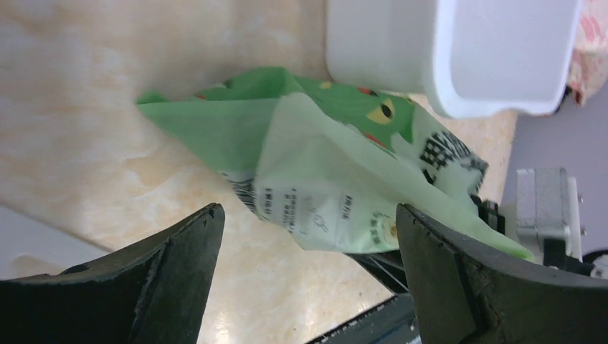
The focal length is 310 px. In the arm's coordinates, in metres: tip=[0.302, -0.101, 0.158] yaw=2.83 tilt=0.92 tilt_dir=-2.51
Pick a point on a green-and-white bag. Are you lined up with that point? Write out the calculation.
Green-and-white bag: pixel (330, 165)
Going straight down, the gripper lands at: (262, 193)
Error right in the image ≈ 0.024 m
Error up in the image ≈ 0.019 m
Image right, in the arm's axes = (cos(yaw), sin(yaw)) = (cos(2.83), sin(2.83)) = (-0.952, 0.307)
Image up, in the arm's axes = (-sin(yaw), cos(yaw)) = (-0.307, -0.952)
Move = error right · image right + error up · image up = 0.024 · (-0.952, 0.307) + 0.019 · (-0.307, -0.952) = (-0.029, -0.011) m
New position = tip + move = (0.302, -0.101) + (-0.029, -0.011) = (0.273, -0.112) m
Distance to move = √((-0.029)² + (-0.011)²) = 0.031 m
Lined up (within 0.02 m)? 0.031 ≥ 0.02, so no
